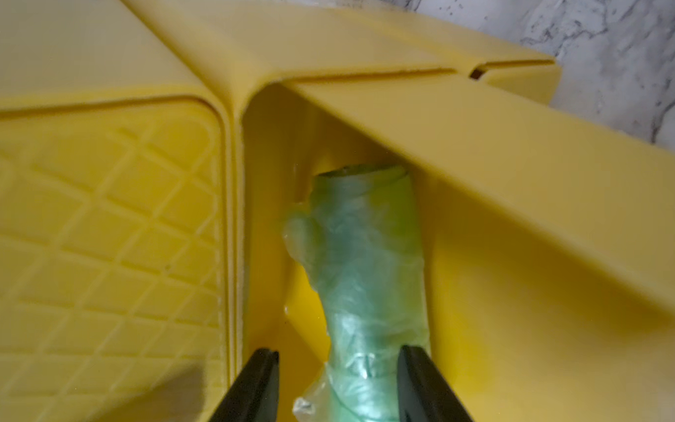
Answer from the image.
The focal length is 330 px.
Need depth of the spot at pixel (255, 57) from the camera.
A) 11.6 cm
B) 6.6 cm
B
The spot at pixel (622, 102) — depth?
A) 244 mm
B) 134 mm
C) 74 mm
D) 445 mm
B
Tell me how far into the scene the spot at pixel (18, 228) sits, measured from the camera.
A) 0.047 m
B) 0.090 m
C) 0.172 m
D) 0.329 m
A
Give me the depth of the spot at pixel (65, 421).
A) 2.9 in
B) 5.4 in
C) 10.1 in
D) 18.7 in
A
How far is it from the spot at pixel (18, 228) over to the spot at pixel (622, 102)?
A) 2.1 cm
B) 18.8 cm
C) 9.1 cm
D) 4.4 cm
B
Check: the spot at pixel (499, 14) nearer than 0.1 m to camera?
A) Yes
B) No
B
